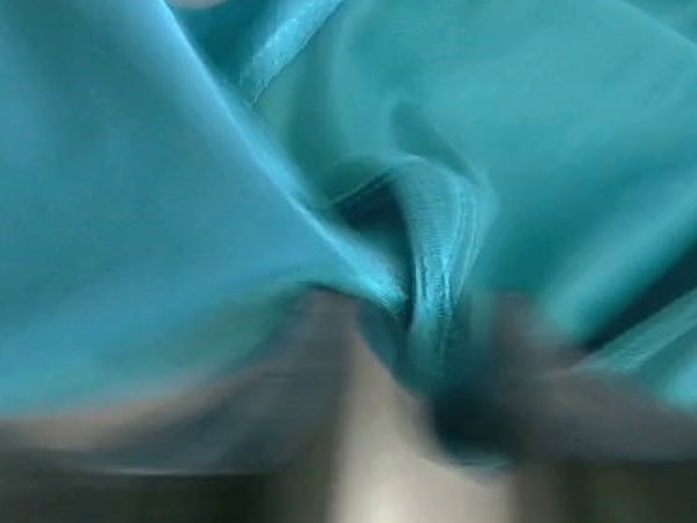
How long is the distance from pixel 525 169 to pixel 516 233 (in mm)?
17

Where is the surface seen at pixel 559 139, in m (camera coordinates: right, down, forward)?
(0.053, -0.031, 0.180)

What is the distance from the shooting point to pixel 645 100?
174 mm

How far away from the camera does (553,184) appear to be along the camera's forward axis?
0.588ft

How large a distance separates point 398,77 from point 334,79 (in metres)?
0.02

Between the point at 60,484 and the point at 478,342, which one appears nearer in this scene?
the point at 60,484

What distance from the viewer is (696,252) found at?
0.18 metres

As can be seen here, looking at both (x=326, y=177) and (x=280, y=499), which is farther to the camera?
(x=326, y=177)

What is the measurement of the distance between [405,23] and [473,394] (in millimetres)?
128

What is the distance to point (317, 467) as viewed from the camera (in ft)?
0.21

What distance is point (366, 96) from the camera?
0.617ft

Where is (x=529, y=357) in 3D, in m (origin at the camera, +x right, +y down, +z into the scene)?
(0.026, 0.014, 0.103)

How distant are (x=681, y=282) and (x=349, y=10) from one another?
11.1 centimetres

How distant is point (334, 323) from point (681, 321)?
0.329ft

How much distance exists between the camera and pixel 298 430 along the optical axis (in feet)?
0.27

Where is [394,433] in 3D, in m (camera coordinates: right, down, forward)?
(0.025, 0.092, 0.398)

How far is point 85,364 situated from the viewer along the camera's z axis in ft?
0.66

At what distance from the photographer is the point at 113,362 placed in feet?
0.65

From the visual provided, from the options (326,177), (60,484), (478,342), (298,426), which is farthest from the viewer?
(326,177)

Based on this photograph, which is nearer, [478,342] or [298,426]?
[298,426]

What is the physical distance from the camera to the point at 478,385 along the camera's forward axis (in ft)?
0.31

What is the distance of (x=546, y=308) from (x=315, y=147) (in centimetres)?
6.9

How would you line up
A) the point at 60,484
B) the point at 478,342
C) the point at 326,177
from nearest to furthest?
the point at 60,484 → the point at 478,342 → the point at 326,177
